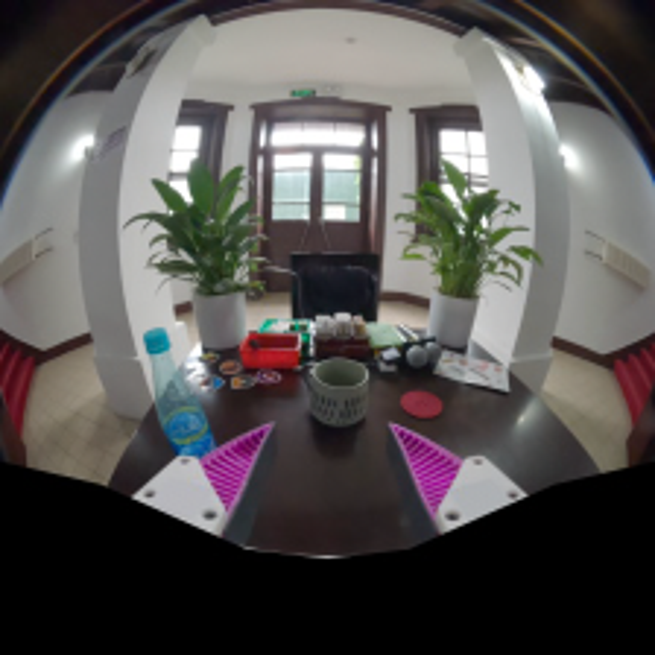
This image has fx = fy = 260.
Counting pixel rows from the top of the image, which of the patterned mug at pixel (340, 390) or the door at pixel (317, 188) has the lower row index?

The door.

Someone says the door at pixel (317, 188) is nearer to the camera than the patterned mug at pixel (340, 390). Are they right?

No.

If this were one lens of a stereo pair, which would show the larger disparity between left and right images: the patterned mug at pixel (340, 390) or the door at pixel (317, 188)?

The patterned mug.

